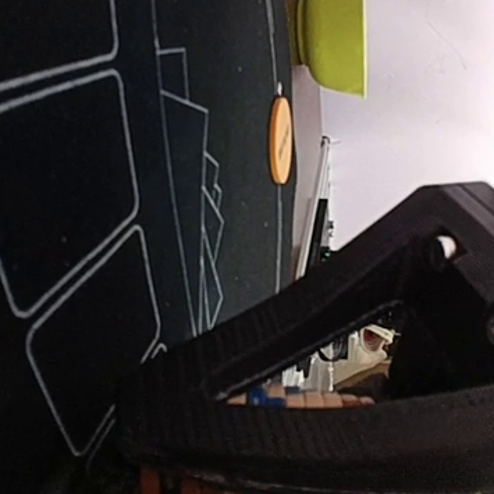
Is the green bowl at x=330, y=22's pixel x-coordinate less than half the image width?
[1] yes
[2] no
[2] no
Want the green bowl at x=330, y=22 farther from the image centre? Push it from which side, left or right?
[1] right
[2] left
[2] left
